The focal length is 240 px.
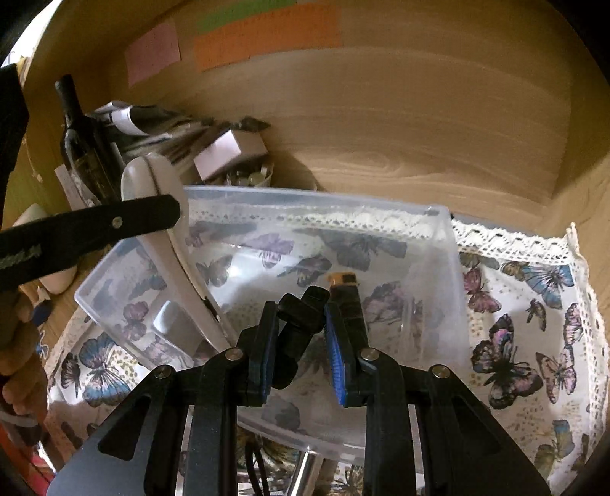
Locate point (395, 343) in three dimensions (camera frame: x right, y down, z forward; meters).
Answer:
(0.072, 0.067, 0.156)

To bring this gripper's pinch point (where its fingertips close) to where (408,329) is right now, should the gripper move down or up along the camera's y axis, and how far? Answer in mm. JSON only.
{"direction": "down", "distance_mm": 23}

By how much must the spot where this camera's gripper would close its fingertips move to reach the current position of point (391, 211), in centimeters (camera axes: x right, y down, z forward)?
(6.8, -6.8, 3.7)

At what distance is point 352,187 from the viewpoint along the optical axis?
0.314 meters

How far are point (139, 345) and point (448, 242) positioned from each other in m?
0.263

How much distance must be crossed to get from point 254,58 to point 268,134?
0.115 meters

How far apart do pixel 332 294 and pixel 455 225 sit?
0.163m

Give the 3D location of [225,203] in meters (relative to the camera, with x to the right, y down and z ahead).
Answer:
(-0.080, -0.053, 0.242)

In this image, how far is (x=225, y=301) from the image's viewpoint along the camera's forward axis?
203 mm

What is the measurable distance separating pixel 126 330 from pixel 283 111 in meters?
0.318

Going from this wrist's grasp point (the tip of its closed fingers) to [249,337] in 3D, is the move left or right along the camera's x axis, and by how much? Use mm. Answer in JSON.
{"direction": "left", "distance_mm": 22}

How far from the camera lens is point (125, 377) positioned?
146mm

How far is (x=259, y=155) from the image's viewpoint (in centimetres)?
29.2

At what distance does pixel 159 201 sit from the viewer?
0.341ft

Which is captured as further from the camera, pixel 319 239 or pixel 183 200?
pixel 319 239

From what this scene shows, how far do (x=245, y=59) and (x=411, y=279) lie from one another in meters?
0.327

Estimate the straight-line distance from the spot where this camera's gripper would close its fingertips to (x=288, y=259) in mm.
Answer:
109

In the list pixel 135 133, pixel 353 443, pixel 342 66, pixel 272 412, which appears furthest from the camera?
pixel 135 133

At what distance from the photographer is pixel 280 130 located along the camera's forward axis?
289 millimetres

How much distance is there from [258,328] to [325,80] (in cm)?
27.4

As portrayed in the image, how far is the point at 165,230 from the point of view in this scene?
11.2 cm

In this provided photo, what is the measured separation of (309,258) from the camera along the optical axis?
0.232 m

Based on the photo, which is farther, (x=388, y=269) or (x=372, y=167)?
(x=372, y=167)

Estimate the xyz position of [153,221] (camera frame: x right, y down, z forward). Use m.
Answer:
(-0.073, -0.016, 0.102)

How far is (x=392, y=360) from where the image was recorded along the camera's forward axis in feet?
0.243

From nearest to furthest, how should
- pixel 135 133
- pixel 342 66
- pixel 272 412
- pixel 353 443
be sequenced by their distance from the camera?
pixel 353 443 → pixel 272 412 → pixel 342 66 → pixel 135 133

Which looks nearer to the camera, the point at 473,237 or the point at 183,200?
the point at 183,200
